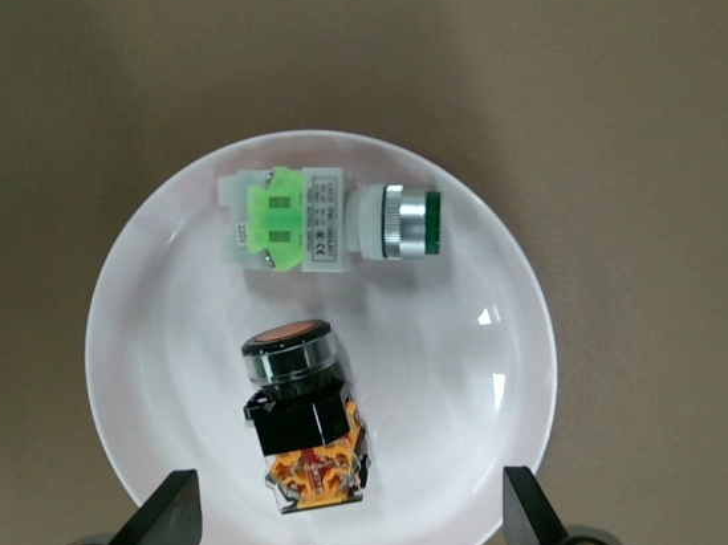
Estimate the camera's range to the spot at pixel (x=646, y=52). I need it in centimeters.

Roughly 18.9 cm.

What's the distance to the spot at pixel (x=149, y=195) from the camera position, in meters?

Roughly 0.220 m.

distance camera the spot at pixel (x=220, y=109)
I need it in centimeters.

Roughly 21.4 cm.

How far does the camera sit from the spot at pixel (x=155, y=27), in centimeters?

Roughly 21.5 cm.

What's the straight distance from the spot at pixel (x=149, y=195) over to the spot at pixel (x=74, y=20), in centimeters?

Roughly 7.8 cm.

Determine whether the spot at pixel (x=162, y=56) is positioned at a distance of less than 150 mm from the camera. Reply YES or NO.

NO.

